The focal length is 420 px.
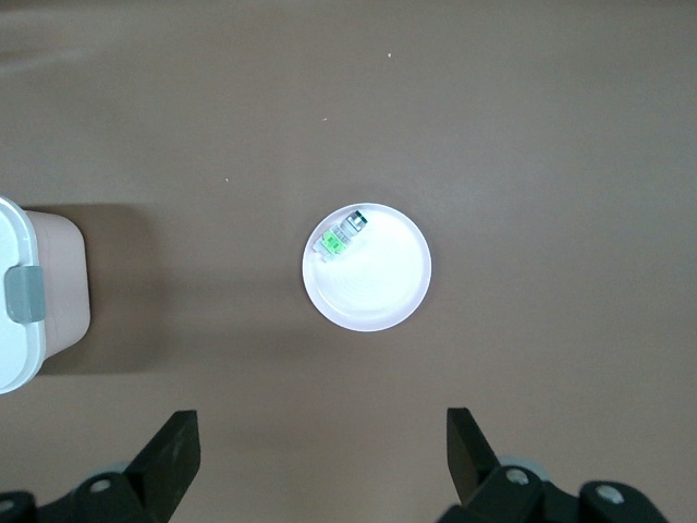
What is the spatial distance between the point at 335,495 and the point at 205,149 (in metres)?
0.560

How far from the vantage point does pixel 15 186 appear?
62.4cm

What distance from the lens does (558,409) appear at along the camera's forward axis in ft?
2.068

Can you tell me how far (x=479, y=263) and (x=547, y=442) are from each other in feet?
0.967

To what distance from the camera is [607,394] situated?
2.056 feet

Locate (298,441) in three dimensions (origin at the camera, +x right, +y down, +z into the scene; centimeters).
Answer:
(-8.0, 27.4, 64.4)

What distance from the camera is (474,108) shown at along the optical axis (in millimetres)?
600

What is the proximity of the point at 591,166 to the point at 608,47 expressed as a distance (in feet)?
0.545

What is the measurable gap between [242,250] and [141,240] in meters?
0.154

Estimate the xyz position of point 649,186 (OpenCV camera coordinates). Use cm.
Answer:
(43.0, -11.0, 60.2)

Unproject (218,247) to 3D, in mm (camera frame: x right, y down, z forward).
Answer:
(-197, -23, 624)

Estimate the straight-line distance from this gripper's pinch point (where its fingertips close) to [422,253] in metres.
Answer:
0.465

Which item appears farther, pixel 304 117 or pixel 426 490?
pixel 426 490

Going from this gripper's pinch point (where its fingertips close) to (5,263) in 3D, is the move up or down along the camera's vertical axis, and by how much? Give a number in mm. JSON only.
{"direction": "up", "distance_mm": 60}

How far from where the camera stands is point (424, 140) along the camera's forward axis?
605mm

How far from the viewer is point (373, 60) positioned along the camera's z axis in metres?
0.598

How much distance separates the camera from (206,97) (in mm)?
608

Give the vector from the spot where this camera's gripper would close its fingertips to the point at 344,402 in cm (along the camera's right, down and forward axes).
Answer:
(0.1, 15.1, 47.4)

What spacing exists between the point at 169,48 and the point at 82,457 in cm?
63.7

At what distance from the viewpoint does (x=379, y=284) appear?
620 mm

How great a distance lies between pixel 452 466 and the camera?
14.0 cm

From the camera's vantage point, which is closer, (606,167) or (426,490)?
(606,167)

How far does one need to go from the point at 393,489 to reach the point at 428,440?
9.5 centimetres

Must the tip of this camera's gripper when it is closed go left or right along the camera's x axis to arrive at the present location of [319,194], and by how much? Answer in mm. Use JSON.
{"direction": "left", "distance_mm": 35}
